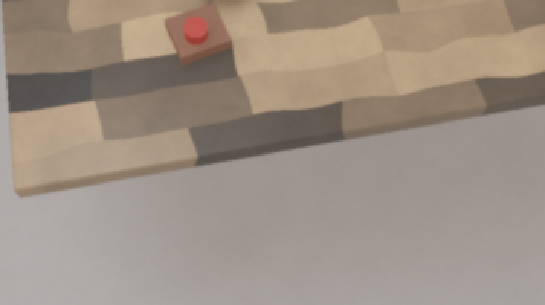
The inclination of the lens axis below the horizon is 70°.
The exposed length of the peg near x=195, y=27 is 0.7 inches.
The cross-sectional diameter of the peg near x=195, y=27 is 1.0 inches.
